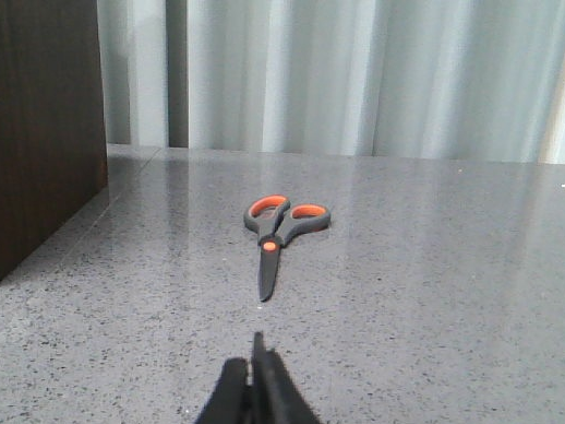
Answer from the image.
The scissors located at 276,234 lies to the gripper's right.
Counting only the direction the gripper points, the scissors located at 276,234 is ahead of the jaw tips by 332 mm.
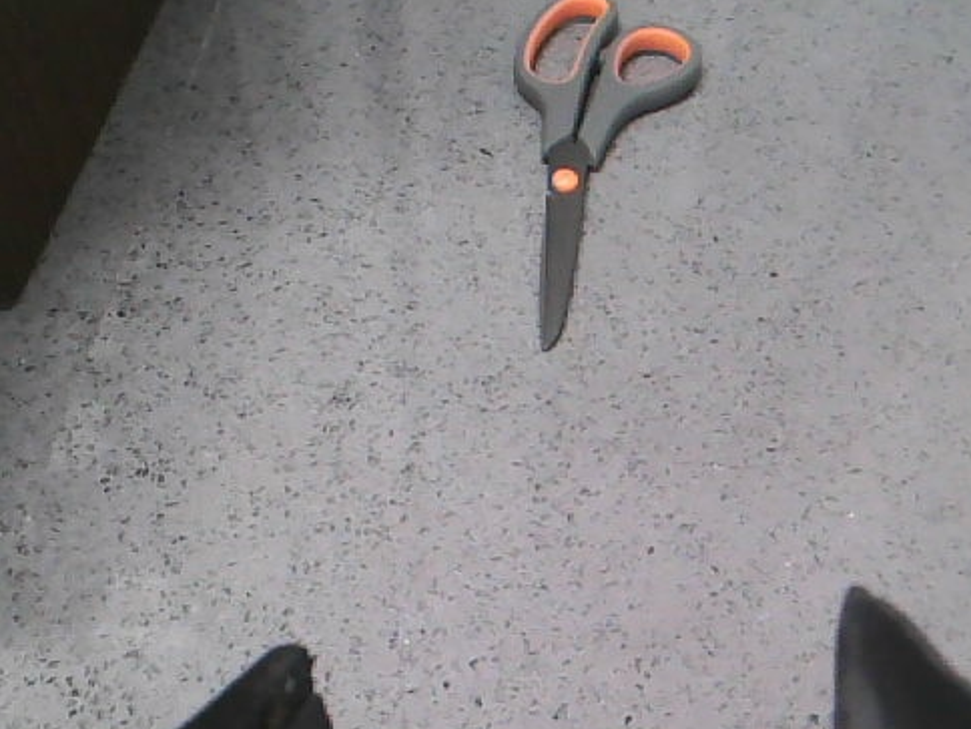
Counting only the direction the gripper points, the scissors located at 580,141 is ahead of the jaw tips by 318 mm.
